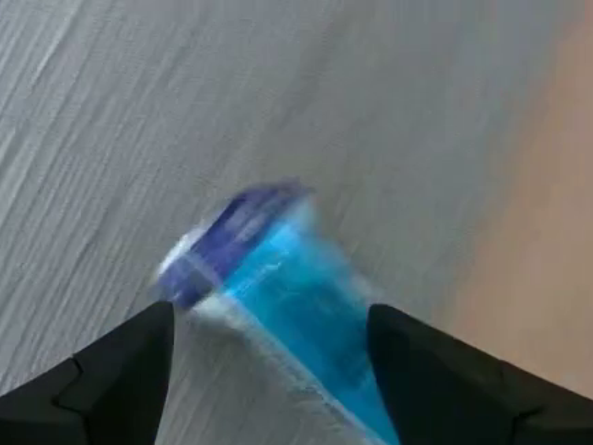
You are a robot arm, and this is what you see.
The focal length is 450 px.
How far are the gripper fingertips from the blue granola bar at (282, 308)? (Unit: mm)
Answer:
5
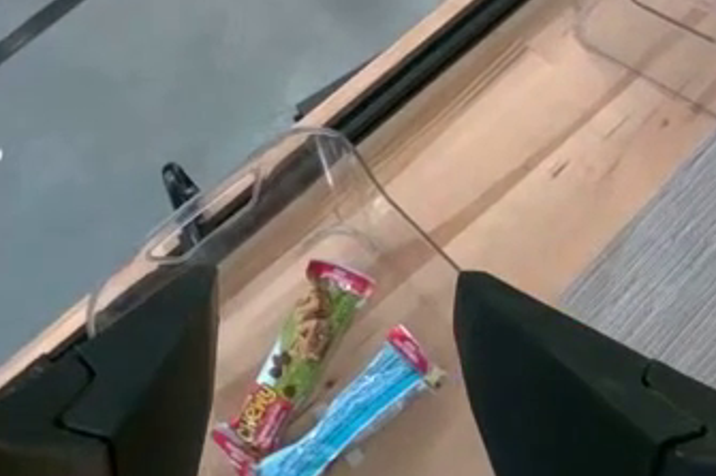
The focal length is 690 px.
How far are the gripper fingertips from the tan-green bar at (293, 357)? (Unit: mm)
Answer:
320
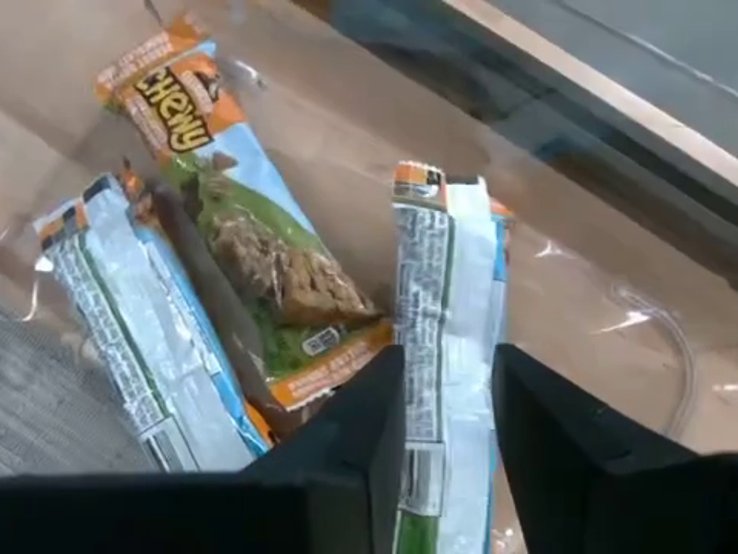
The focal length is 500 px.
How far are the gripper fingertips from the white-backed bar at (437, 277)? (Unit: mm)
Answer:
41
